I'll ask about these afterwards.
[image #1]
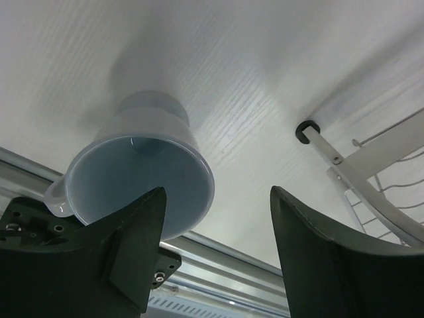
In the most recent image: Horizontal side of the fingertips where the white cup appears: left
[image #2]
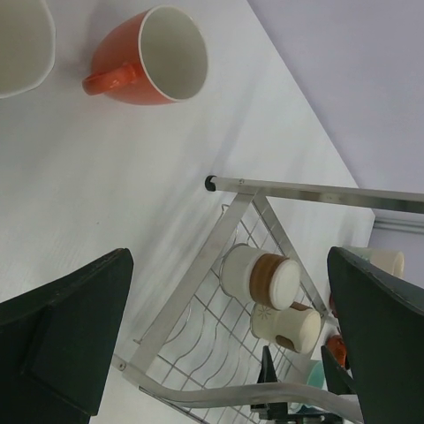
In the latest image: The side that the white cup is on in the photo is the right.
